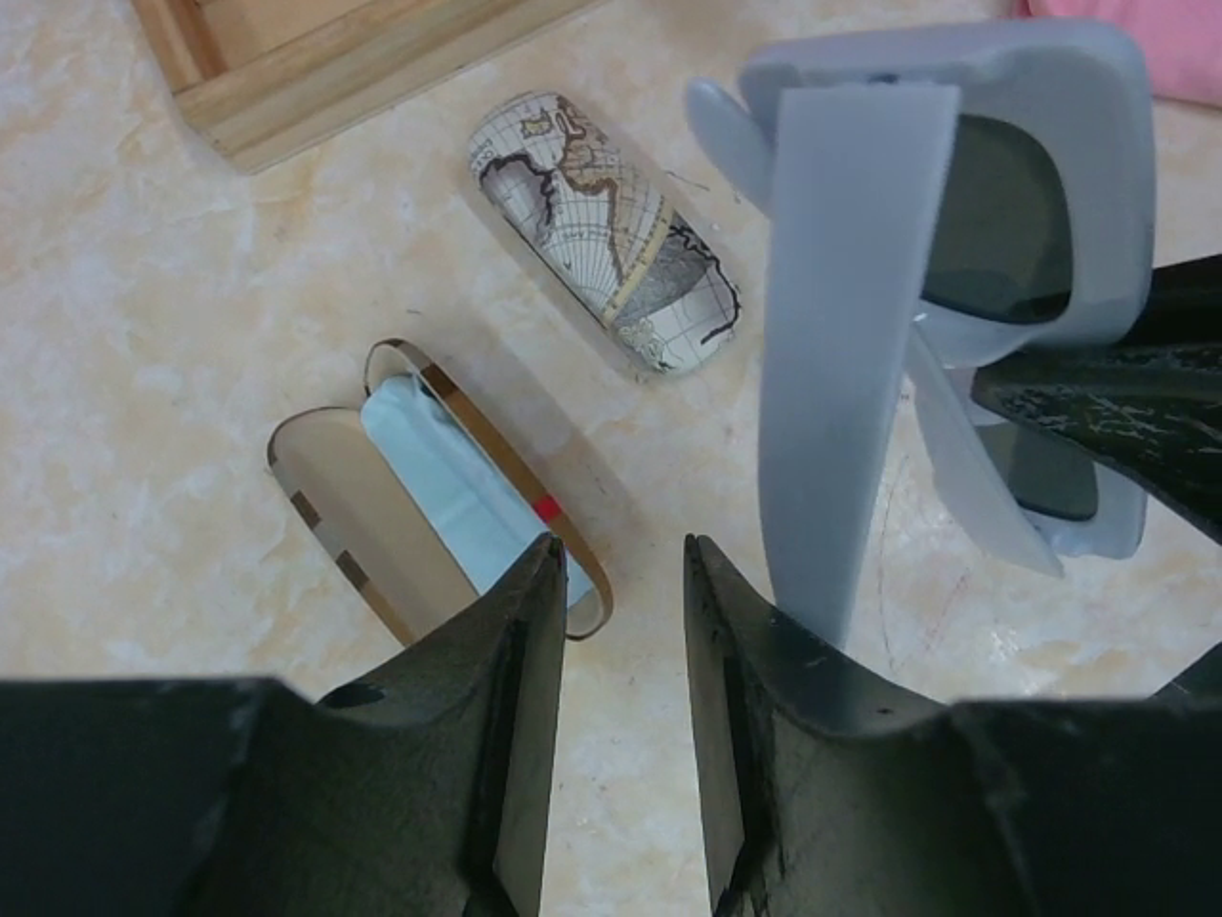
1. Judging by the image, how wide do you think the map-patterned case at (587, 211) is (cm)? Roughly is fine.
6 cm
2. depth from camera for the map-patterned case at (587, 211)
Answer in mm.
334 mm
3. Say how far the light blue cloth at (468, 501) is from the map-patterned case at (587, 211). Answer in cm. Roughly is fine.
14 cm
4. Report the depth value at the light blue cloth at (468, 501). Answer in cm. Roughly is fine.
35 cm
